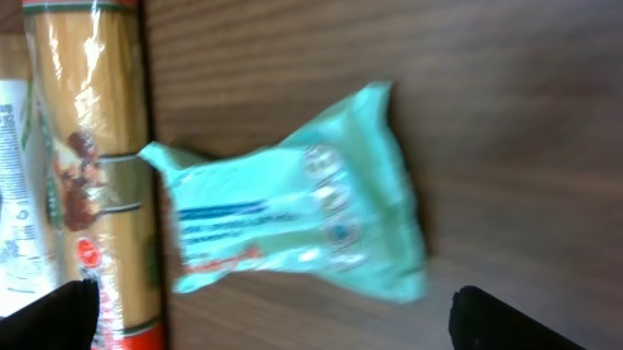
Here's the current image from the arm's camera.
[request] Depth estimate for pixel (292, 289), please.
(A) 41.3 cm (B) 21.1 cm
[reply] (B)
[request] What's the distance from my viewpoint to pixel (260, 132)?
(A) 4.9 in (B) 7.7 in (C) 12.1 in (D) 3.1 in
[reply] (B)
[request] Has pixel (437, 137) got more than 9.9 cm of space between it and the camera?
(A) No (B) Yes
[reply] (B)
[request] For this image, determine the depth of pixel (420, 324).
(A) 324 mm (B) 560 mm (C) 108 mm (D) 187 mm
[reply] (D)
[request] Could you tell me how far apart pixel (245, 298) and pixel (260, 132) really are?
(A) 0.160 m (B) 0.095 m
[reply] (B)
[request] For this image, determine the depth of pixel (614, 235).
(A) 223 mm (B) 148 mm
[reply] (B)
